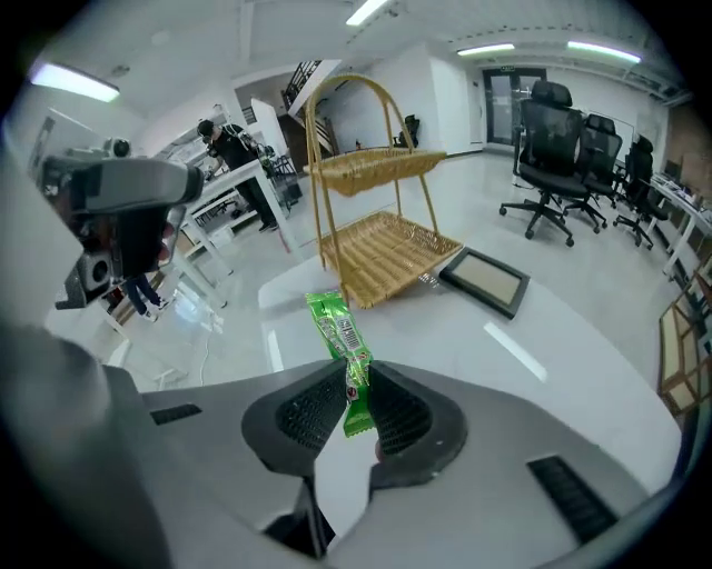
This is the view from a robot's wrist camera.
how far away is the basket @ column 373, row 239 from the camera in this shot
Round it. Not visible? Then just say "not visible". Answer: Around 41 centimeters.
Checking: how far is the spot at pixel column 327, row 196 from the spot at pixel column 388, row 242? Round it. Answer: Around 21 centimeters.
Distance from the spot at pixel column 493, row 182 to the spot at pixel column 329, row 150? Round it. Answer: Around 508 centimeters.
